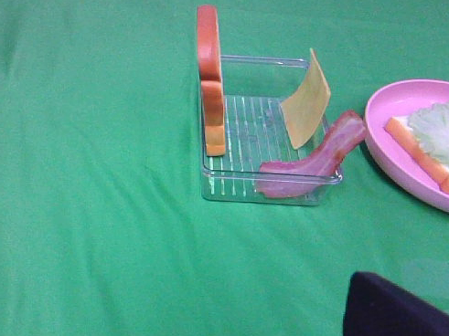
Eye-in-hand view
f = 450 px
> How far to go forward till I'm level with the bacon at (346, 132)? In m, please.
0.316 metres or so.
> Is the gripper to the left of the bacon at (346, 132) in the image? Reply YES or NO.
YES
